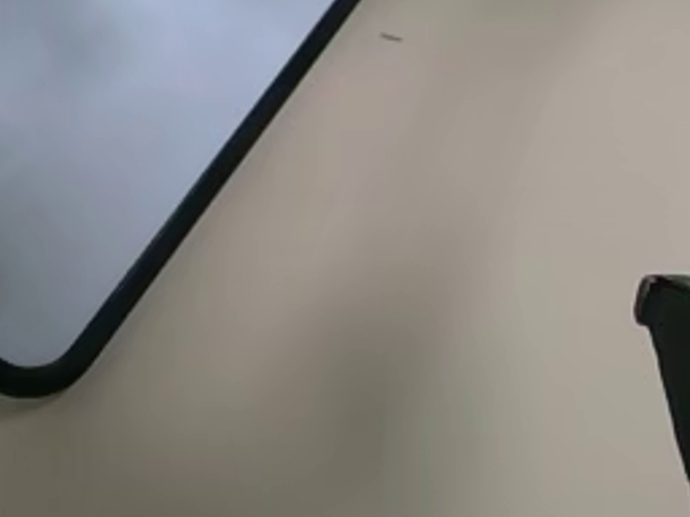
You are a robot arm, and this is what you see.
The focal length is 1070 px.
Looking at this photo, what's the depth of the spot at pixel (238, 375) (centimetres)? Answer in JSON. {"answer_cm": 17.6}
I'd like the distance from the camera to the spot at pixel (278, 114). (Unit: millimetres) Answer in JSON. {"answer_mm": 197}
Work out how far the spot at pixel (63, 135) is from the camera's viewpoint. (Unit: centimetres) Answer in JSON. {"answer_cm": 17.0}
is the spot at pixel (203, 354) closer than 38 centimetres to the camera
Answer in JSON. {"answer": true}
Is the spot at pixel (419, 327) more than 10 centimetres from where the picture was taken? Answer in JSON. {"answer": true}
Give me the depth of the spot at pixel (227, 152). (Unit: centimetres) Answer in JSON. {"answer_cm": 18.9}
